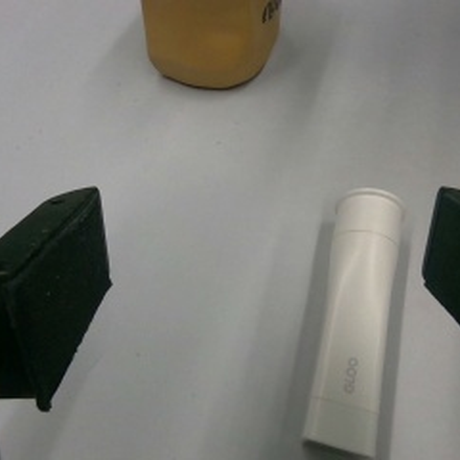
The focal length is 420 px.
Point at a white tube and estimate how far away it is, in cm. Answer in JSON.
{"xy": [344, 399], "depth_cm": 12.0}
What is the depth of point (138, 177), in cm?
19.9
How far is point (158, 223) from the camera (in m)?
0.183
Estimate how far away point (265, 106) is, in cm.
22.0
